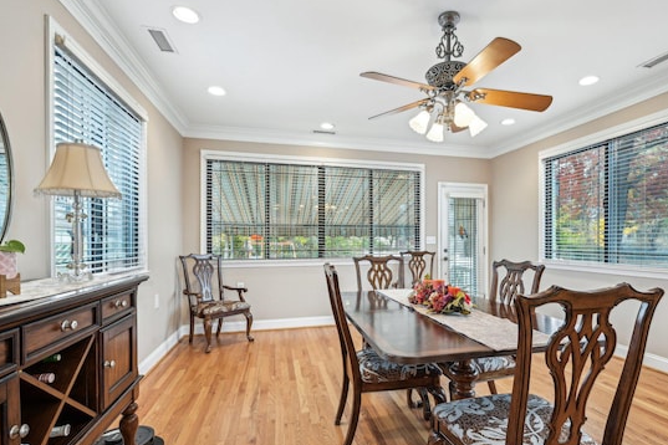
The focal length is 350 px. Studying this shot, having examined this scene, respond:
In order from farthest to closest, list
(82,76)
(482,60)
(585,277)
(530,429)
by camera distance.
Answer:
(585,277), (82,76), (482,60), (530,429)

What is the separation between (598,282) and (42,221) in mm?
4667

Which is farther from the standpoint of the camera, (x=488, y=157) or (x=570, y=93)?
(x=488, y=157)

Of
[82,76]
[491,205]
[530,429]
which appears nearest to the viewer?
[530,429]

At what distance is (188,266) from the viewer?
172 inches

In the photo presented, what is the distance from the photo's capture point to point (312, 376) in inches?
122

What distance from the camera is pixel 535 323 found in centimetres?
184

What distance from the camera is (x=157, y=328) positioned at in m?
3.57

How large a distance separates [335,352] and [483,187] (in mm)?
3429

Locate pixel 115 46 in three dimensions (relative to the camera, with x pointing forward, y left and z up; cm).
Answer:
(262, 156, 127)

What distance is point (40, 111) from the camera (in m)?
1.87

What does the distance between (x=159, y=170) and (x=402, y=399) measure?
124 inches

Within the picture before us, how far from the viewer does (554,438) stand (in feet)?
3.67

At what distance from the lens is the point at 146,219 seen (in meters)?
3.29

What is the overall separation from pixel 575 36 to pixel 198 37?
2.71 meters

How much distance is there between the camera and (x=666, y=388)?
8.54ft

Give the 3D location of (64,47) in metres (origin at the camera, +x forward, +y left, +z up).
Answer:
(2.06, 1.50, 0.98)

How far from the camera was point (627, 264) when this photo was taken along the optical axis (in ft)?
10.7

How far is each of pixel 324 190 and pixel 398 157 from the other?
48.8 inches

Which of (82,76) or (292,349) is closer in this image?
(82,76)

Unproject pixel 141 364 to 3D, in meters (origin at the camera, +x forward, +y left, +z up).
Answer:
(3.20, 1.68, -1.26)

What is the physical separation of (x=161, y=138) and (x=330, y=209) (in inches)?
86.6

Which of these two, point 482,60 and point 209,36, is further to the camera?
point 209,36
